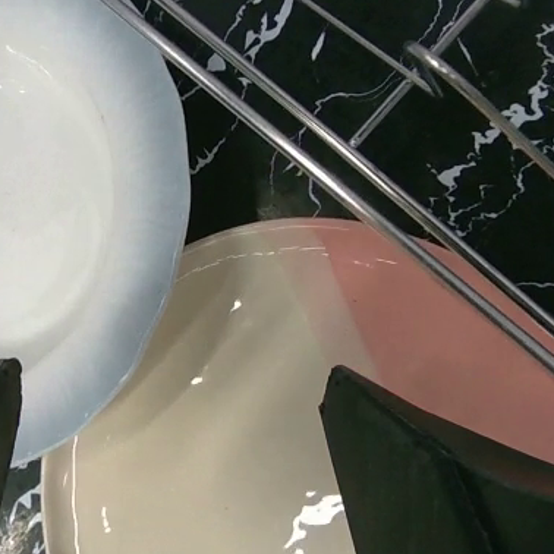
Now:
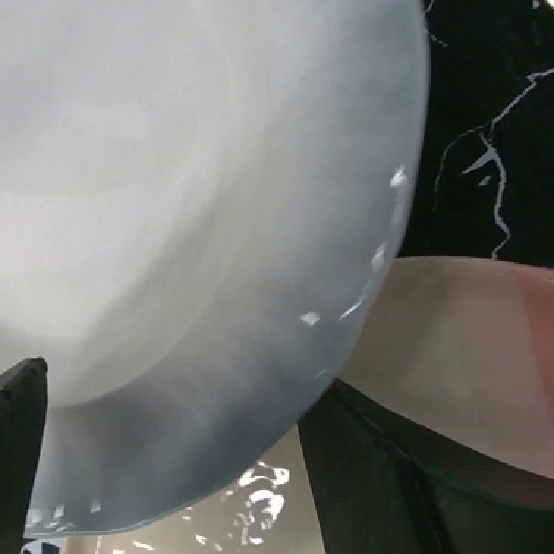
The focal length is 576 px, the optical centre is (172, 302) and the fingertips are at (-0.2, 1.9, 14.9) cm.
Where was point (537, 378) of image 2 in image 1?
[342, 296]
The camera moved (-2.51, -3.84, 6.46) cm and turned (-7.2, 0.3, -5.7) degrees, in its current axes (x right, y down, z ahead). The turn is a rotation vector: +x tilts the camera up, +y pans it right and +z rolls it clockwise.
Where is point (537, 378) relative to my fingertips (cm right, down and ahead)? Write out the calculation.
Match in image 1: (342, 296)
Lens distortion: small
With the camera's turn undone = (342, 296) rotated by (7.2, -0.3, 5.7) degrees = (343, 240)
Disparity in x = 343 - 537 = -194 px
Pixels from centre = 343 - 172 = 171 px
Depth = (focal length * move right - pixels from centre * move ahead) / disparity = (576 * (-2.51) - 171 * 6.46) / (-194) = (-1445.76 - 1104.66) / (-194) = -2550.42 / (-194) = 13.1 cm
Right of the camera = (x - centre x) * depth / focal length = (537 - 172) * 13.1 / 576 = 8.3 cm
Down from the camera = (y - centre y) * depth / focal length = (378 - 302) * 13.1 / 576 = 1.7 cm
From the fingertips = (right, down, depth) - fingertips = (8.3, 1.7, 13.1) - (-0.2, 1.9, 14.9) = (8.5, -0.2, -1.8) cm
Is that point where the fingertips would close? no
